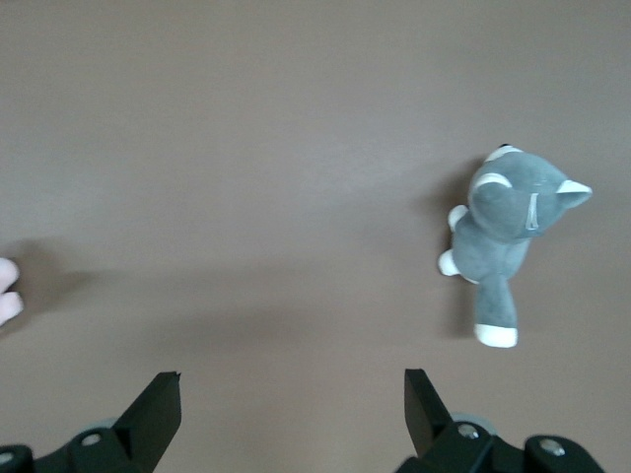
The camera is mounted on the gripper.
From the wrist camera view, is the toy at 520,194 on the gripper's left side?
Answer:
No
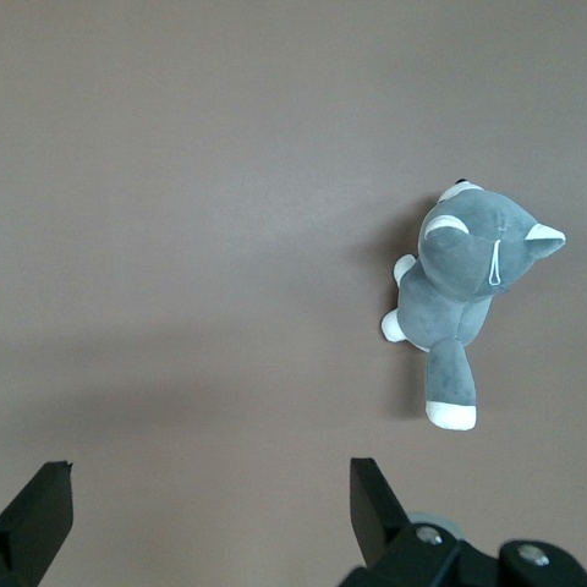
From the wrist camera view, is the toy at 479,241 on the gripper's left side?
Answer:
No
